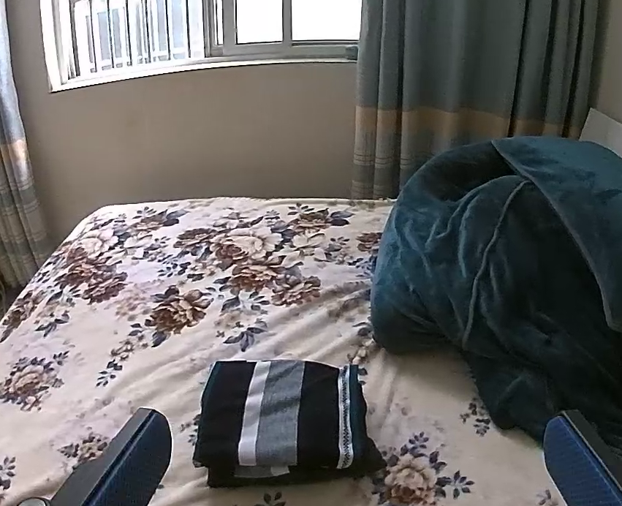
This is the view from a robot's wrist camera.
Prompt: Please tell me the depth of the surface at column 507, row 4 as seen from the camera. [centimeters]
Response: about 121.5 centimeters

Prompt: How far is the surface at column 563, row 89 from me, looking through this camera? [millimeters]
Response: about 1327 millimeters

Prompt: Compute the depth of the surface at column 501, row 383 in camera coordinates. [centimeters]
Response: about 75.0 centimeters

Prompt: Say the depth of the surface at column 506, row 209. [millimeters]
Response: about 878 millimeters

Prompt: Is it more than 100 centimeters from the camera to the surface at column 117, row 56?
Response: yes

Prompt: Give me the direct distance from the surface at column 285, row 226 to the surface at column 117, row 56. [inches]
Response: about 44.7 inches

